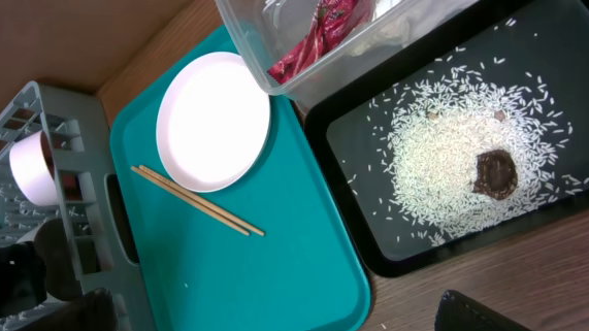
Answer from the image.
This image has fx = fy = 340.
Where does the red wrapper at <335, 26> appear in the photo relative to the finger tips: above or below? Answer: above
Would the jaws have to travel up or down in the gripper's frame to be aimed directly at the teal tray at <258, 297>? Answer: down
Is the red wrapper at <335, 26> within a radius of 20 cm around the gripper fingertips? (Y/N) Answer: N
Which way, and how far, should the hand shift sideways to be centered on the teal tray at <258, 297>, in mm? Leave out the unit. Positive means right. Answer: -21
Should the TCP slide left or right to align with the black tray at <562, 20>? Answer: right
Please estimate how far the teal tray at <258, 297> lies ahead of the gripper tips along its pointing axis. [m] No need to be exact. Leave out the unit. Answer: 0.24
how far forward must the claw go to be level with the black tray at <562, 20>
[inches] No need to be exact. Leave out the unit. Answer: 10
